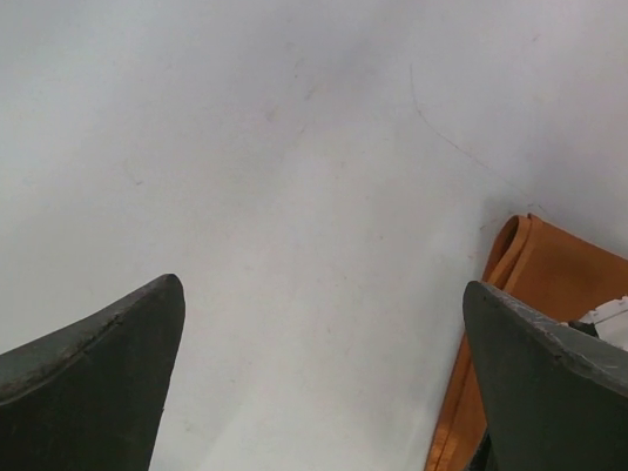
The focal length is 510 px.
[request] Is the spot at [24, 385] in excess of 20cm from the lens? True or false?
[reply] false
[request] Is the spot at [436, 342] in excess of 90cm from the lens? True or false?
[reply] false
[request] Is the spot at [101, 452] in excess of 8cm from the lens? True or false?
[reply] true
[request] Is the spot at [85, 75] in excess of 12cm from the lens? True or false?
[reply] true
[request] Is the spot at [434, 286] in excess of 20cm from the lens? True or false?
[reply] true
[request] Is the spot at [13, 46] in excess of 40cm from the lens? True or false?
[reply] false
